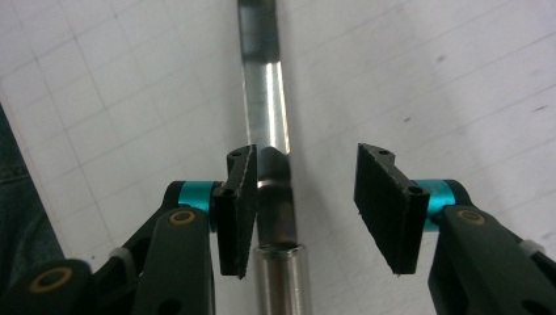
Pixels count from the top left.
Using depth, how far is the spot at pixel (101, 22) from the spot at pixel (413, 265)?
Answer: 166 millimeters.
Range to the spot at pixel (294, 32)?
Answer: 127 millimeters.
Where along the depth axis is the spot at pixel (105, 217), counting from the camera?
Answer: 138 millimeters.
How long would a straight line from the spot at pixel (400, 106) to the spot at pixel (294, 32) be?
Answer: 57 millimeters.
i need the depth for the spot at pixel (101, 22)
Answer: 138 millimeters.
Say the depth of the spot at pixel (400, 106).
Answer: 123 millimeters.
